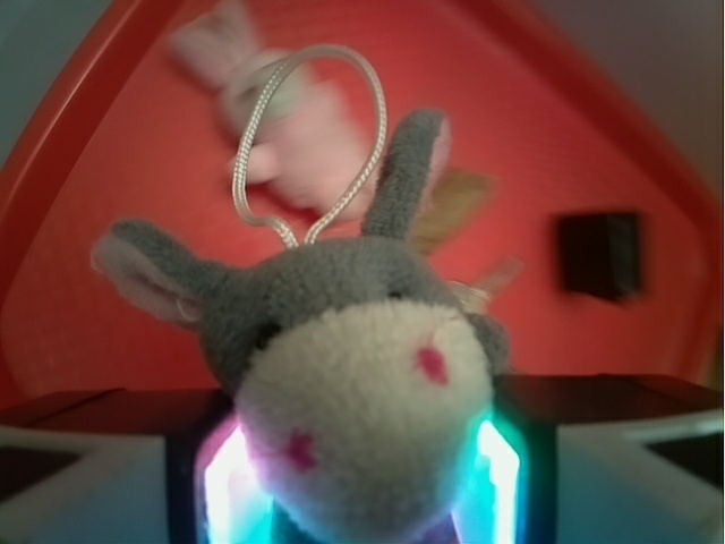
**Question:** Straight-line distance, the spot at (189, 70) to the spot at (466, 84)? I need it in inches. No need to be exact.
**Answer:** approximately 6 inches

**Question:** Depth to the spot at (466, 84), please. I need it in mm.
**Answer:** approximately 198 millimeters

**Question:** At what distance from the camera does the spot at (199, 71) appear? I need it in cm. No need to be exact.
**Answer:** approximately 16 centimeters

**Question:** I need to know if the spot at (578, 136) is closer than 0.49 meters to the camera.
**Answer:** yep

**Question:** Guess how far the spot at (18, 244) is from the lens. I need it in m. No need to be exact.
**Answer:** approximately 0.14 meters

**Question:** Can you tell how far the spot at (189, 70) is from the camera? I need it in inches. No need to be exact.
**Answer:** approximately 6 inches

